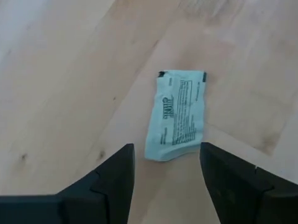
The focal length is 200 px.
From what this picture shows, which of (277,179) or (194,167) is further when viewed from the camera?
(194,167)

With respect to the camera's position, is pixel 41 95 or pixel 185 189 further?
pixel 41 95

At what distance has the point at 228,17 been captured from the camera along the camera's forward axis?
134mm

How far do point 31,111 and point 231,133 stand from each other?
12.2 centimetres

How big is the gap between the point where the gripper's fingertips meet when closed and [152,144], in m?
0.008

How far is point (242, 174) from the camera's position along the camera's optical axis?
0.068 m

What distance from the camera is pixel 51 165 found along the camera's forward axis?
0.376 ft

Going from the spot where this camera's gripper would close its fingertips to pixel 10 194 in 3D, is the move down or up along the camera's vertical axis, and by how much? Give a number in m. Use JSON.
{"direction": "down", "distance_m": 0.027}

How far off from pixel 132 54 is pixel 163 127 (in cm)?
5.3

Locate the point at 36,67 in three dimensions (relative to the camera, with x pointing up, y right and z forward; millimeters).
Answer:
(30, -75, 133)

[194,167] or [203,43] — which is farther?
[203,43]

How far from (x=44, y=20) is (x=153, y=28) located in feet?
0.260

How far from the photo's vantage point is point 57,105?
4.91 inches

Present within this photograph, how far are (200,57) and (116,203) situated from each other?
0.322ft

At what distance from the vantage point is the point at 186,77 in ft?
0.401

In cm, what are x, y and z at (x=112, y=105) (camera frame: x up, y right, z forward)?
(0.4, -2.2, 12.2)

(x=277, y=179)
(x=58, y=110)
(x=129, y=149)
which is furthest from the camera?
(x=58, y=110)

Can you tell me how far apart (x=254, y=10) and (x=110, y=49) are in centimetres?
10.0

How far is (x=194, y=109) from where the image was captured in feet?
0.384

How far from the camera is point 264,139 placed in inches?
4.36

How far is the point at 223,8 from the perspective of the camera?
13.6 centimetres

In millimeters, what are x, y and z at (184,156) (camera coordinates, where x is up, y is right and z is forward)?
(-25, 20, 111)

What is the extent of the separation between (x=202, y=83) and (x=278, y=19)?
6.9 centimetres

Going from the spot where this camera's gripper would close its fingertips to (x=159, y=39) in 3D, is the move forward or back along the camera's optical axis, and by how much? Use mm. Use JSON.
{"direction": "forward", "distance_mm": 23}

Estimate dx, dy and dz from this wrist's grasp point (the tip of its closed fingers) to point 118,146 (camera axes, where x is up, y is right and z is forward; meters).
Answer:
(0.000, -0.027, 0.006)

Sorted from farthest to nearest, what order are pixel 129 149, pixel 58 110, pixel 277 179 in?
1. pixel 58 110
2. pixel 129 149
3. pixel 277 179

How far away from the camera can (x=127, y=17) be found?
139 mm
